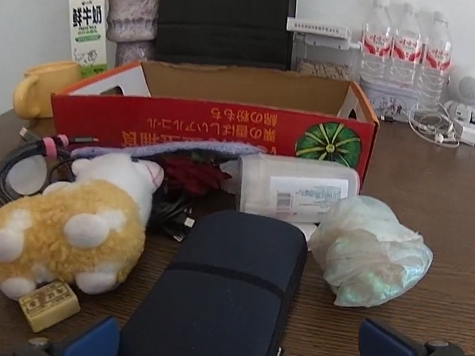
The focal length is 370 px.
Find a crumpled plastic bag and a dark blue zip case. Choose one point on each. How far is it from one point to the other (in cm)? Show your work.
Crumpled plastic bag: at (373, 251), depth: about 18.7 cm
Dark blue zip case: at (219, 311), depth: about 17.0 cm
Offset in the image plane: about 8.5 cm
Depth offset = 18.7 - 17.0 = 1.7 cm
Distance = sqrt(offset in the image plane^2 + depth offset^2) = sqrt(8.5^2 + 1.7^2) = 8.7 cm
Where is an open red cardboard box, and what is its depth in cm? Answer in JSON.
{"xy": [215, 130], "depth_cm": 32.9}
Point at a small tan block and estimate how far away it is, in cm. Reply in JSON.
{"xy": [48, 305], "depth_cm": 18.2}
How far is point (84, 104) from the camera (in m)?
0.336
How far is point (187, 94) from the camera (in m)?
0.543
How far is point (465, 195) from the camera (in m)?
0.366
